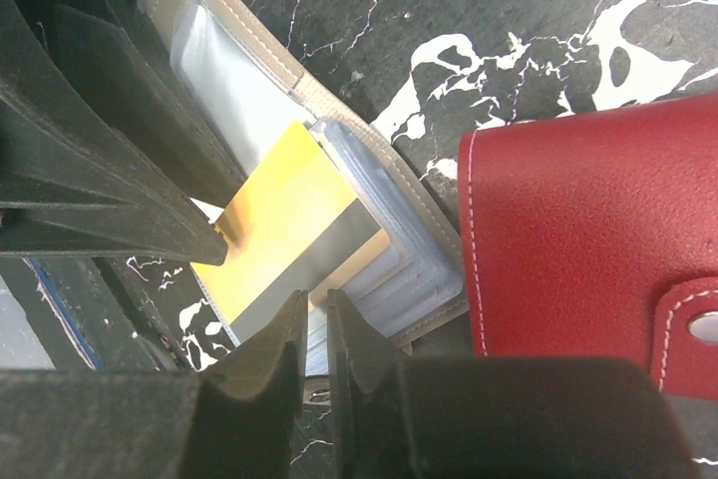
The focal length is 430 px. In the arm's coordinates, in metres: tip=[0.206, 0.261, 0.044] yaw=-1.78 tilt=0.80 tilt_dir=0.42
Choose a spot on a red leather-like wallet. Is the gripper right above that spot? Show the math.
Red leather-like wallet: at (602, 194)
Going straight down, the gripper lands at: (326, 293)
Offset right in the image ≈ 0.078 m
Offset up in the image ≈ 0.042 m
Image right, in the arm's axes = (cos(yaw), sin(yaw)) = (cos(-1.78), sin(-1.78)) = (-0.208, -0.978)
Image up, in the arm's axes = (-sin(yaw), cos(yaw)) = (0.978, -0.208)
Move = offset right × image right + offset up × image up = 0.078 × (-0.208, -0.978) + 0.042 × (0.978, -0.208) = (0.025, -0.085) m
Goal = tip + move = (0.206, 0.261) + (0.025, -0.085) = (0.231, 0.176) m
Distance to move = √(0.025² + (-0.085)²) = 0.089 m
Lined up (within 0.02 m)? 0.089 ≥ 0.02, so no
